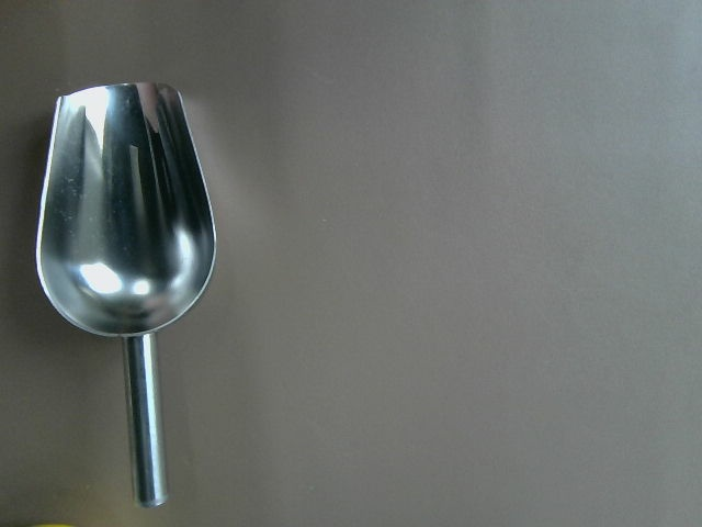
**Question:** How far from the camera would you say the scoop seen at (x=126, y=210) is? Answer in centimeters. No need to be exact.
**Answer:** 30

**Question:** Straight-line distance, the scoop seen at (x=126, y=210) to the spot at (x=525, y=133)? Answer in centimeters. No need to be exact.
**Answer:** 25

**Question:** What's the depth to the spot at (x=18, y=394)? Answer in centimeters. No need to be exact.
**Answer:** 33

**Question:** Range to the spot at (x=641, y=342)? Answer in centimeters. No need to be exact.
**Answer:** 34

**Question:** distance from the spot at (x=681, y=276) to the spot at (x=18, y=394)? Answer in centimeters. No need to be exact.
**Answer:** 44

**Question:** Along the viewing direction, how far away is the spot at (x=489, y=369)? Answer in centimeters. No need to be exact.
**Answer:** 34

**Question:** If you measured straight from the spot at (x=321, y=396) to the spot at (x=641, y=342) with a ruler, what would you get? Answer in centimeters. No need to be exact.
**Answer:** 22

